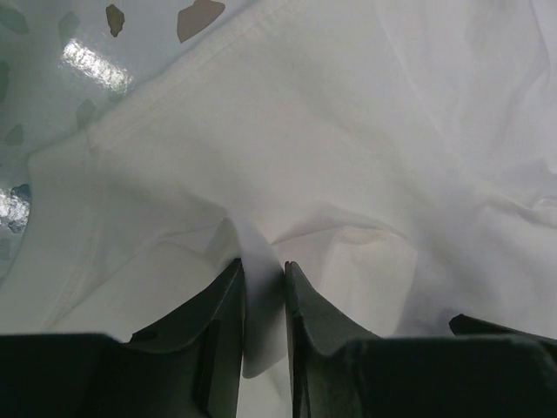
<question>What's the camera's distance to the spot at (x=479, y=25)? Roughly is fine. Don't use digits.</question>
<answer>two hundred eighteen millimetres</answer>
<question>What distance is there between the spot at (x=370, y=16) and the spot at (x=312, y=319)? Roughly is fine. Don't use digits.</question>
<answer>one hundred seventy-seven millimetres</answer>
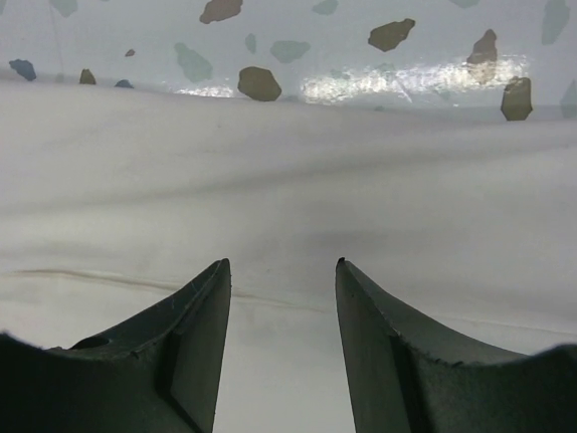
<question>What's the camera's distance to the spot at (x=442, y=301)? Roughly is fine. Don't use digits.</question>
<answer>one hundred ninety-two millimetres</answer>
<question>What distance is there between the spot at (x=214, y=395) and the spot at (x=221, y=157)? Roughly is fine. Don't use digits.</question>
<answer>one hundred fourteen millimetres</answer>
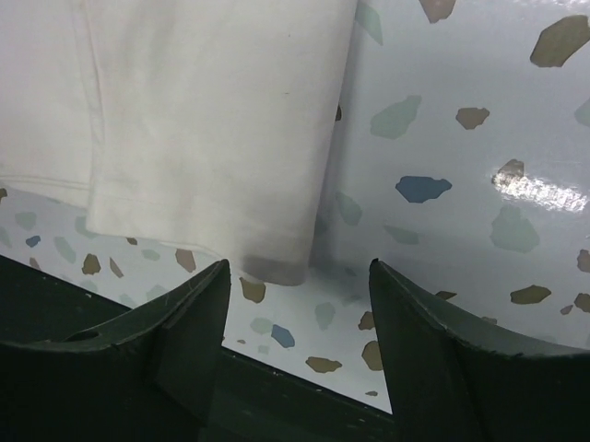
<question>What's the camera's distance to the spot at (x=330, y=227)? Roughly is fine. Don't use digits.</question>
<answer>one hundred fifty-nine millimetres</answer>
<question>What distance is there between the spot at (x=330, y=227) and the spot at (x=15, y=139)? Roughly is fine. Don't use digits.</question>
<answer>one hundred eighty-four millimetres</answer>
